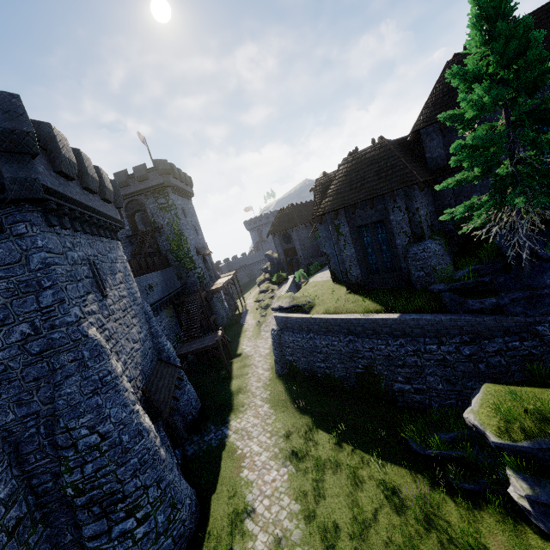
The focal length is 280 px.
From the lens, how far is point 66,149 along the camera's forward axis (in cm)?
1128

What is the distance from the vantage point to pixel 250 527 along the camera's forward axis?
10648 mm

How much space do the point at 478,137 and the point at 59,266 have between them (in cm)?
1469

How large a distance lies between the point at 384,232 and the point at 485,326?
26.3 feet

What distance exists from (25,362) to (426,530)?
46.9 feet

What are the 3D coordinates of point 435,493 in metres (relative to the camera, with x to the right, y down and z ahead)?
(5.73, 7.82, 9.83)

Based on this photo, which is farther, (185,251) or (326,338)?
(185,251)

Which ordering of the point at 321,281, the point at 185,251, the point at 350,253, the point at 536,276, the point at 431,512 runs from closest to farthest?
the point at 431,512 < the point at 536,276 < the point at 350,253 < the point at 321,281 < the point at 185,251

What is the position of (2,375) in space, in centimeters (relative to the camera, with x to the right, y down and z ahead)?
(-905, 332, 912)

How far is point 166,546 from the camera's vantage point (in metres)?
10.1

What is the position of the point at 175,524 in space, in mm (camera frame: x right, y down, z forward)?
(-3795, 9546, 10516)

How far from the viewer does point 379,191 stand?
1619 cm

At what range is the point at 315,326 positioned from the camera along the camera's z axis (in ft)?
56.3

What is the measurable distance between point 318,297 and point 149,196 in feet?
88.5

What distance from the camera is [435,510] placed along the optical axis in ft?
30.6

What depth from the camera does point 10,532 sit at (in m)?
8.36

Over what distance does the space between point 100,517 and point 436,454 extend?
1246 centimetres

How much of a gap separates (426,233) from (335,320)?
7233 millimetres

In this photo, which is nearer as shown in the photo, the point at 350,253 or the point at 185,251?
the point at 350,253

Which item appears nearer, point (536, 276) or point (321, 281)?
point (536, 276)

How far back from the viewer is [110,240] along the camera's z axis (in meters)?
16.4

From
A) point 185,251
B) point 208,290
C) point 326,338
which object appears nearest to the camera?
point 326,338

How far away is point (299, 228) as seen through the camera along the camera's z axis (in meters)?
39.8
